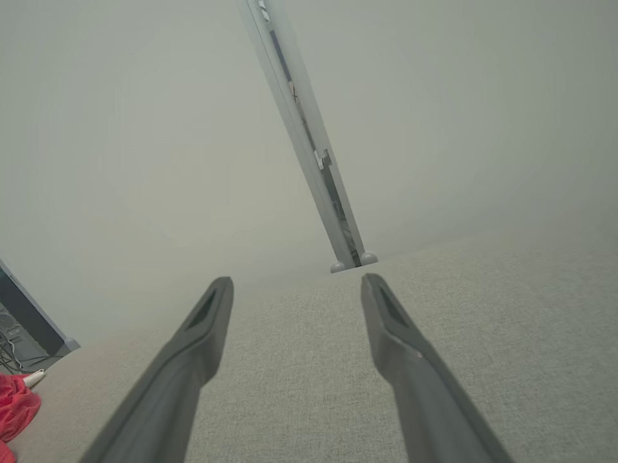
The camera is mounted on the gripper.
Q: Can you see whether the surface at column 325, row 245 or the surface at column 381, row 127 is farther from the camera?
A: surface at column 325, row 245
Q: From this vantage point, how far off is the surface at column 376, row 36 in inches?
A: 23.2
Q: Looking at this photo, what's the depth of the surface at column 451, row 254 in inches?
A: 16.0
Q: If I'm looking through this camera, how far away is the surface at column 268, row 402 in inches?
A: 10.8
